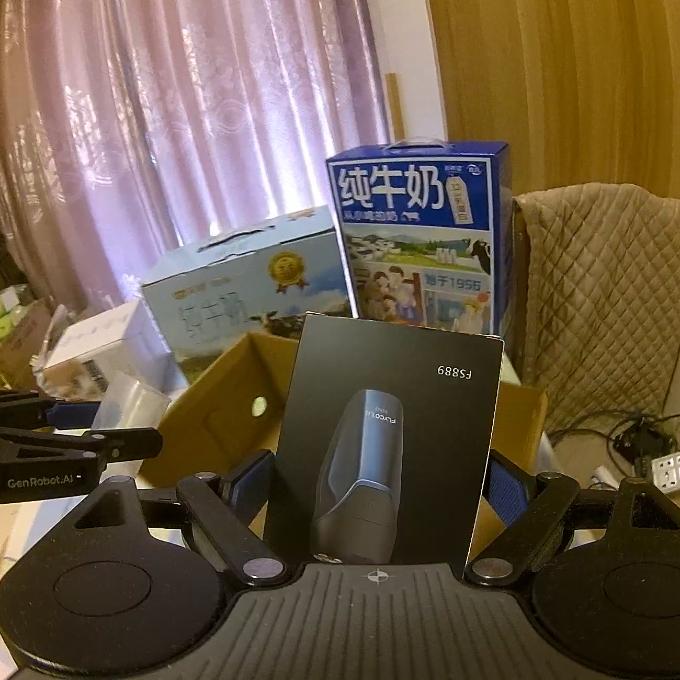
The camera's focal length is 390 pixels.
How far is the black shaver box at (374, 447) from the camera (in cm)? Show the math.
Actual size ≈ 6.2 cm
Edges: (280, 433), (486, 464)
Size in pixels = √((486 - 280)² + (464 - 433)²) = 208 px
Depth = focal length · actual size / size in pixels = 390 · 6.2 / 208 = 11.6 cm
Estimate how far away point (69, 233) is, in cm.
119.4
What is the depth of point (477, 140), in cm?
44.9
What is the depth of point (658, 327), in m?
0.641
